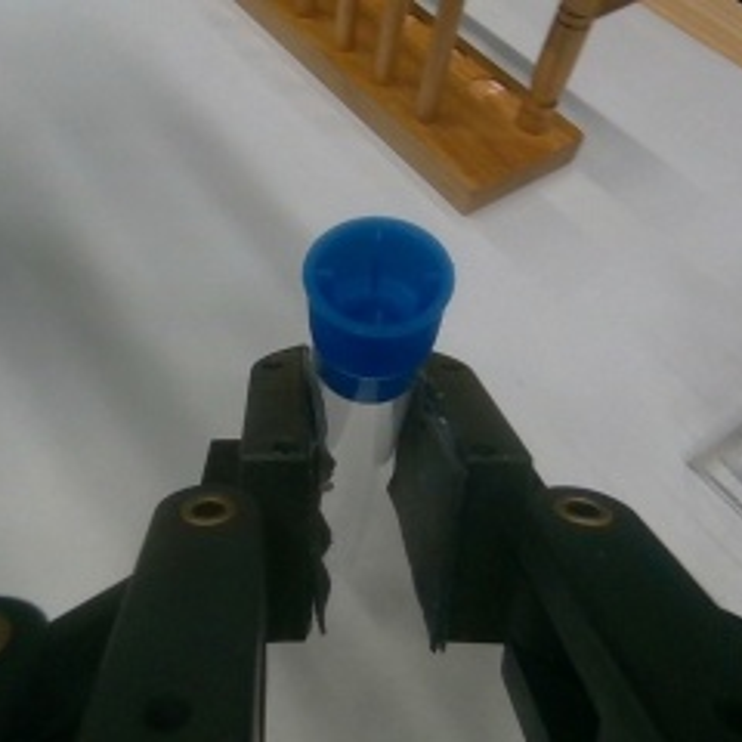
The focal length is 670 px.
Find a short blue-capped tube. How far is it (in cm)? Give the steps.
Pixel: (378, 270)
Edges: (310, 309), (443, 309)
Size in pixels = 443 - 310 = 133 px
Physical size ≈ 1.3 cm
Depth = focal length * physical size / size in pixels = 670 * 1.3 / 133 = 6.5 cm
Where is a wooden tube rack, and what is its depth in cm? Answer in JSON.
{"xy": [474, 128], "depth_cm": 28.9}
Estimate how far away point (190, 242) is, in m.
0.266
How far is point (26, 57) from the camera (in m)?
0.322
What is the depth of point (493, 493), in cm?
7.4
